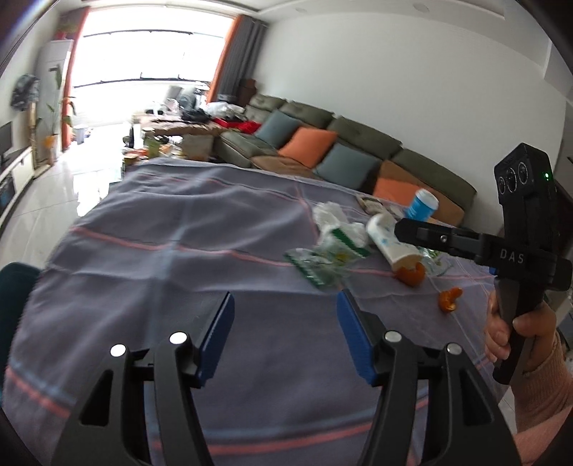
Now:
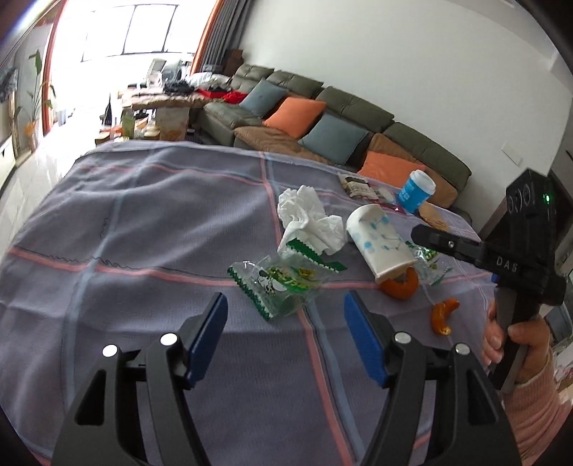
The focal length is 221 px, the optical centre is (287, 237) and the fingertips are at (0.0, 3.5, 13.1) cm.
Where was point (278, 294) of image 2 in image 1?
[326, 267]
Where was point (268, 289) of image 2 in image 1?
[318, 264]
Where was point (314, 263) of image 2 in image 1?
[349, 249]
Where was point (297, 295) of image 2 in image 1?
[336, 273]
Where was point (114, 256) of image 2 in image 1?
[191, 241]
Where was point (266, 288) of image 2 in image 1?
[317, 264]
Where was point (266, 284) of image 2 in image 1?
[318, 260]
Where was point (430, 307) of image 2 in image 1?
[437, 293]
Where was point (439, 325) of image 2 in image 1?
[446, 305]
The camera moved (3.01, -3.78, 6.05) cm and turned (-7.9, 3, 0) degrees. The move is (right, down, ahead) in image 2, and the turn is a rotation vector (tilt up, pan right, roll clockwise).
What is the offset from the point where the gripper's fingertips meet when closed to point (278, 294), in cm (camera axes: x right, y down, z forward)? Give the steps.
Match in image 1: (326, 267)
Lens distortion: small
Without the rotation = (326, 267) rotated by (7.9, -3, 0) degrees = (314, 236)
Disparity in y = 236 - 294 = -58 px
Pixels from centre = 236 - 237 = -1 px
Depth = (focal length * move down - pixels from centre * move ahead) / disparity = (221 * (-3.78) - (-1) * 6.05) / (-58) = (-835.38 - (-6.05)) / (-58) = -829.33 / (-58) = 14.3 cm
Right of the camera = (x - centre x) * depth / focal length = (278 - 287) * 14.3 / 221 = -0.6 cm
Down from the camera = (y - centre y) * depth / focal length = (294 - 237) * 14.3 / 221 = 3.7 cm
From the fingertips = (right, down, depth) - fingertips = (-0.6, 3.7, 14.3) - (0.0, 3.5, 13.1) = (-0.6, 0.2, 1.2) cm
Between the fingers? maybe
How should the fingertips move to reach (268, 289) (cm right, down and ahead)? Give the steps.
Match in image 1: (318, 264)
Lens distortion: small
Without the rotation = (318, 264) rotated by (7.9, -3, 0) degrees = (306, 233)
Disparity in y = 233 - 289 = -56 px
Pixels from centre = 233 - 237 = -4 px
Depth = (focal length * move down - pixels from centre * move ahead) / disparity = (221 * (-3.78) - (-4) * 6.05) / (-56) = (-835.38 - (-24.2)) / (-56) = -811.18 / (-56) = 14.5 cm
Right of the camera = (x - centre x) * depth / focal length = (268 - 287) * 14.5 / 221 = -1.2 cm
Down from the camera = (y - centre y) * depth / focal length = (289 - 237) * 14.5 / 221 = 3.4 cm
From the fingertips = (right, down, depth) - fingertips = (-1.2, 3.4, 14.5) - (0.0, 3.5, 13.1) = (-1.2, -0.1, 1.4) cm
Between the fingers? maybe
